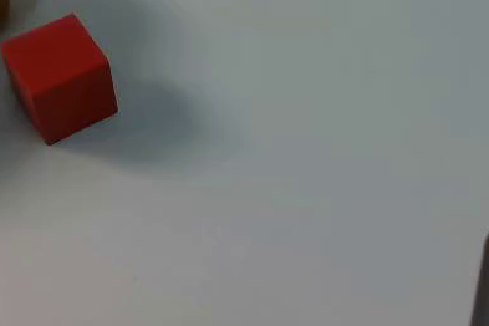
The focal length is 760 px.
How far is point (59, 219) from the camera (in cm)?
43.6
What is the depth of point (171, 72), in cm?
51.1
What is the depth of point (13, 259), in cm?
41.9
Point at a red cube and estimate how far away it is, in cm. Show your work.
Location: (60, 76)
Edge pixels: (38, 28), (86, 127)
Size in the image = sqrt((86 - 38)^2 + (127 - 28)^2) = 110 px
True size: about 6.8 cm
Distance = focal length * true size / size in the image = 760 * 6.8 / 110 = 47.0 cm
